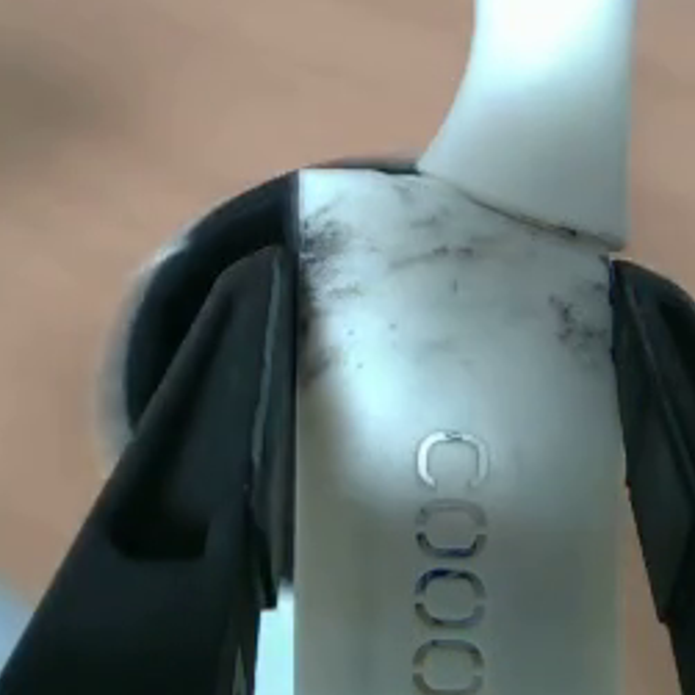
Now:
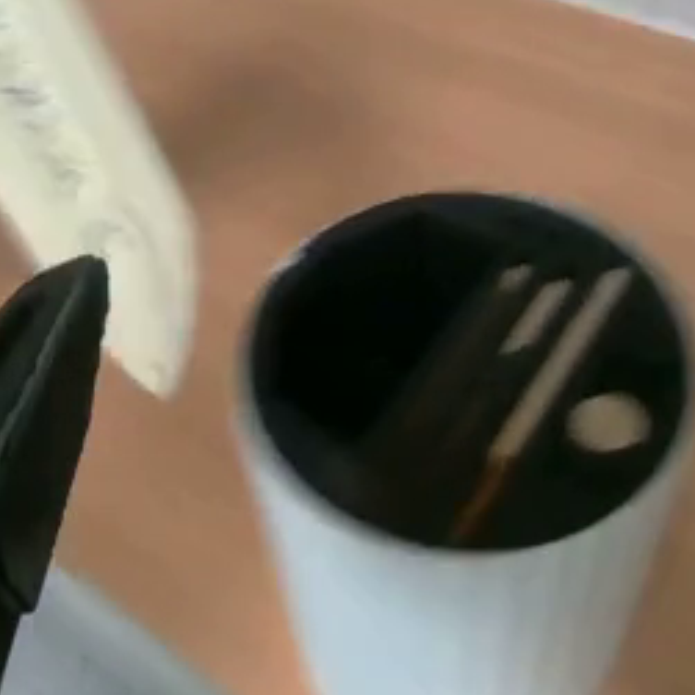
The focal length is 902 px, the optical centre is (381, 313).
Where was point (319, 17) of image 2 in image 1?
out of view
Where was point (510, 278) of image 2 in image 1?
hidden
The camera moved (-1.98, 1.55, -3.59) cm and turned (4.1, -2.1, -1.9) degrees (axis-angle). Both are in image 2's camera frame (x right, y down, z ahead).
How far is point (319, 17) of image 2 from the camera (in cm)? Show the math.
Same point in image 1: out of view, so can't triangulate
Depth ≈ 81.1 cm
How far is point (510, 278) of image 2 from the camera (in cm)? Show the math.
Same point in image 1: hidden, so can't triangulate
Depth ≈ 31.2 cm
